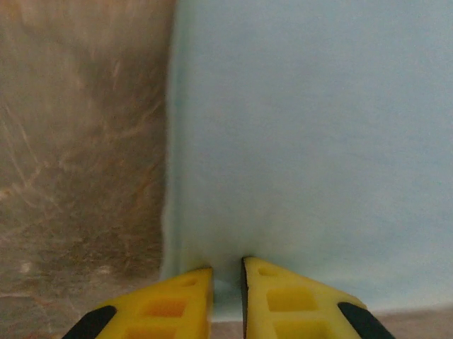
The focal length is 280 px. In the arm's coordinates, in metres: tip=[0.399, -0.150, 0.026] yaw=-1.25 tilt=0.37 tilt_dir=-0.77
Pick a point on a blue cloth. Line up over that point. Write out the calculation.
Blue cloth: at (310, 106)
Spot straight below the gripper: (222, 265)
Gap right in the image ~ 0.032 m
Gap up in the image ~ 0.054 m
Image right, in the arm's axes = (cos(yaw), sin(yaw)) = (cos(-1.25), sin(-1.25)) = (0.315, -0.949)
Image up, in the arm's axes = (-sin(yaw), cos(yaw)) = (0.949, 0.315)
Move = gap right * image right + gap up * image up = 0.032 * (0.315, -0.949) + 0.054 * (0.949, 0.315) = (0.061, -0.013) m
Goal = tip + move = (0.399, -0.150) + (0.061, -0.013) = (0.460, -0.163) m
Distance to move = sqrt(0.061**2 + (-0.013)**2) = 0.062 m
Already lined up (within 0.02 m)? 0.062 >= 0.02, so no
